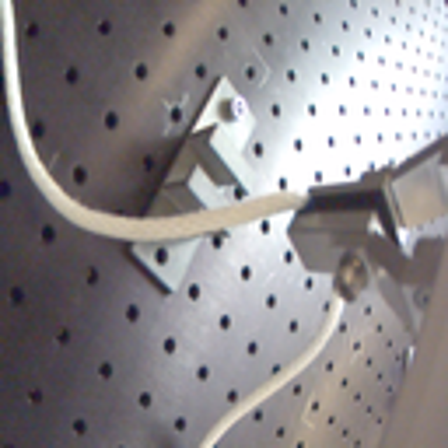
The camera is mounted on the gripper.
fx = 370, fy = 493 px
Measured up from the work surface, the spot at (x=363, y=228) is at 4 inches.
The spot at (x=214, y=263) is 0 inches above the work surface.
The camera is 6 inches above the work surface.
